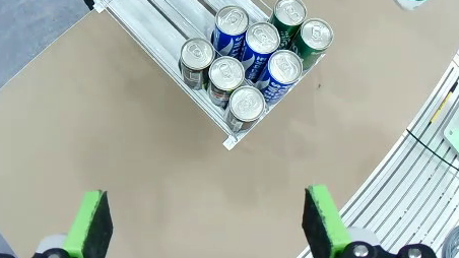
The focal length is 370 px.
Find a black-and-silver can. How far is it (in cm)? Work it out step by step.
Pixel: (227, 70)
Edges: (209, 69), (236, 89)
Span in the image = sqrt((236 - 209)^2 + (89 - 69)^2) = 34 px
Physical span ≈ 4.7 cm
Depth = focal length * physical span / span in the image = 370 * 4.7 / 34 = 51.1 cm
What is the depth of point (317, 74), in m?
0.665
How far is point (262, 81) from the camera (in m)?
0.568
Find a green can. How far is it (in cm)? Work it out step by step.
Pixel: (313, 40)
Edges: (298, 33), (323, 52)
Span in the image = sqrt((323 - 298)^2 + (52 - 33)^2) = 31 px
Physical span ≈ 4.8 cm
Depth = focal length * physical span / span in the image = 370 * 4.8 / 31 = 57.3 cm
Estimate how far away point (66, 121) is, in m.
0.626
